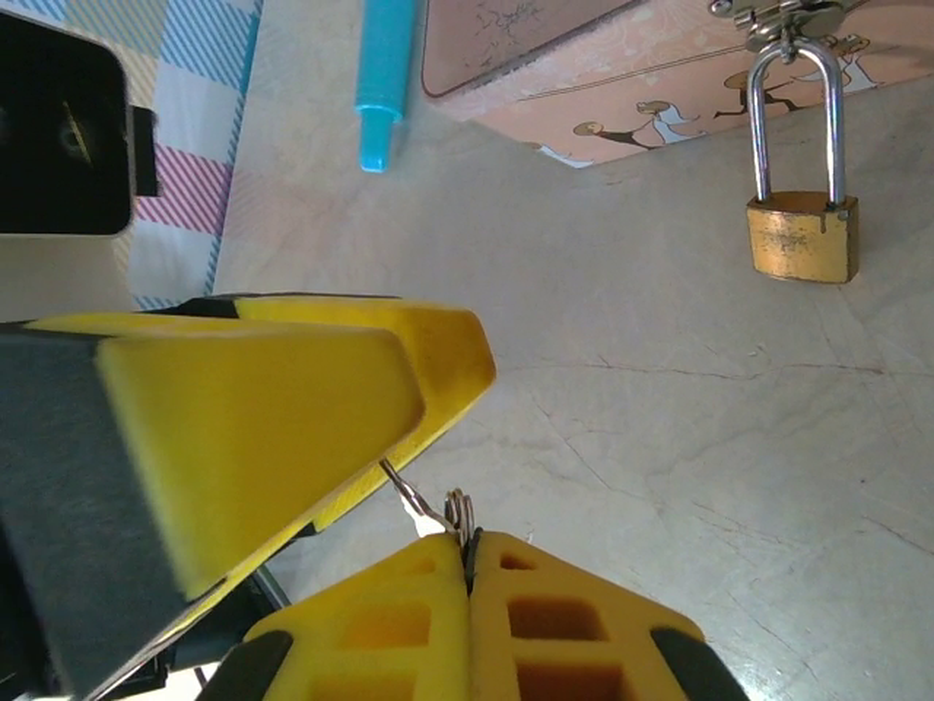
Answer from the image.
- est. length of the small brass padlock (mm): 70
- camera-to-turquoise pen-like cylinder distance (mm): 360
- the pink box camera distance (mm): 183
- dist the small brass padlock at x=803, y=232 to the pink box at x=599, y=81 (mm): 79
